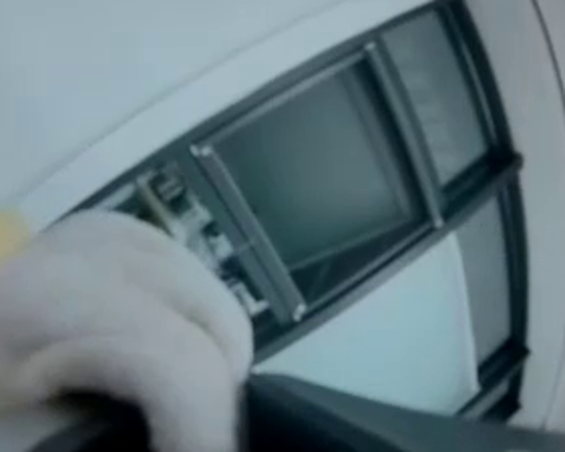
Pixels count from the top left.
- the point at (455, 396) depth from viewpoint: 191 centimeters
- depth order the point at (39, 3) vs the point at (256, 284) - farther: The point at (256, 284)
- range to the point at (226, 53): 68 centimeters
